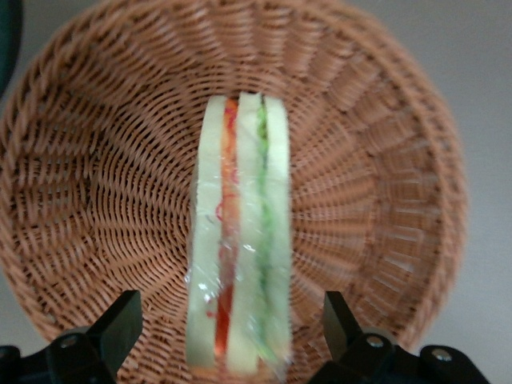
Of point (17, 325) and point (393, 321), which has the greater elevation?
point (393, 321)
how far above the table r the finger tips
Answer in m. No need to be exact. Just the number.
0.09
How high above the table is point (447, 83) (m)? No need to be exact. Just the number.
0.00
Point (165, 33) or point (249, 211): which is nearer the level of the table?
point (165, 33)
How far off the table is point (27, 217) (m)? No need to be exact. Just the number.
0.04
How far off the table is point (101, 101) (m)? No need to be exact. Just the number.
0.02
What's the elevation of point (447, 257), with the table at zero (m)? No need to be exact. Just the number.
0.06
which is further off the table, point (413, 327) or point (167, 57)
point (413, 327)
